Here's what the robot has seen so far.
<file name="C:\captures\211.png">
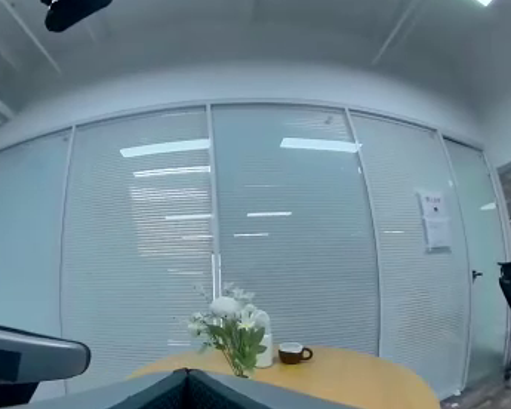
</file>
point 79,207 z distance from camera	124 centimetres
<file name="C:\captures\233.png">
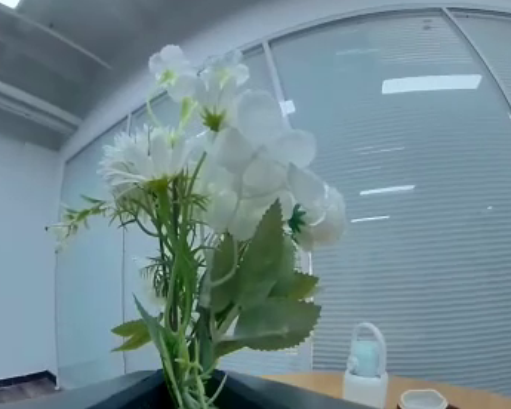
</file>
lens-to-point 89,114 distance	189 centimetres
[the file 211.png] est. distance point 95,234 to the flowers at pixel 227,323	125 centimetres
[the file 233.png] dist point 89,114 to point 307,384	272 centimetres
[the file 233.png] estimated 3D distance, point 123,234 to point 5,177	159 centimetres
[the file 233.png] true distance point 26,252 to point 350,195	249 centimetres
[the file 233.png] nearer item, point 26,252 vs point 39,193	Point 26,252
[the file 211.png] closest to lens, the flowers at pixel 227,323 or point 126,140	The flowers at pixel 227,323
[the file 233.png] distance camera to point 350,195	90 centimetres
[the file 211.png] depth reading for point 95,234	120 centimetres
